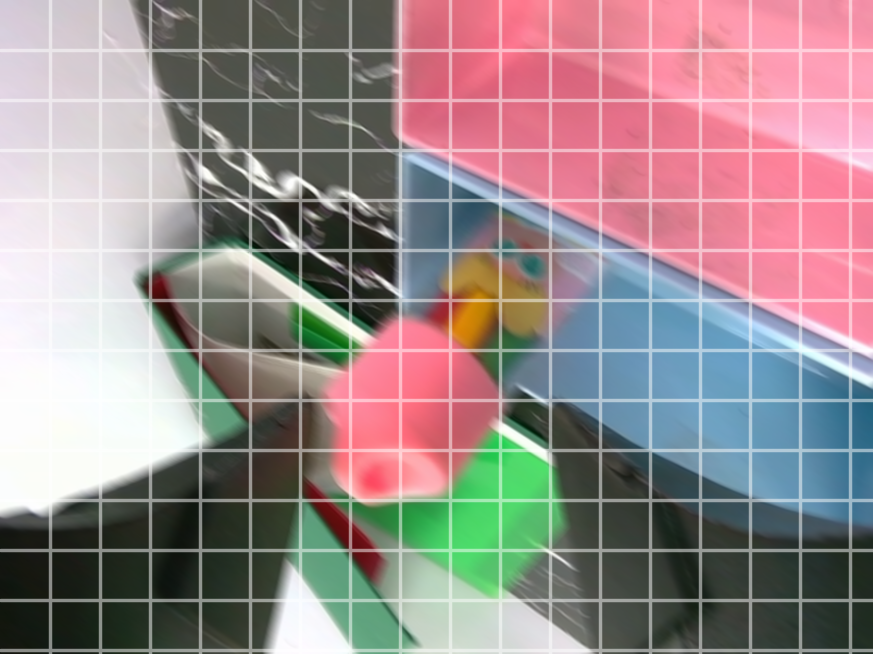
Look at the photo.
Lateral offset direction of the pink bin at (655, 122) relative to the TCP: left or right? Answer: right
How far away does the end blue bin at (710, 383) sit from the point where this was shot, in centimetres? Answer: 19.0 centimeters
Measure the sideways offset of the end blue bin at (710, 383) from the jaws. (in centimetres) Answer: right: 9.9 centimeters
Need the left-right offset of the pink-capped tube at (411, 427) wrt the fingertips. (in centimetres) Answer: left: 0.4 centimeters
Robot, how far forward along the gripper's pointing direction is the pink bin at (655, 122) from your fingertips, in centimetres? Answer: 6.4 centimeters
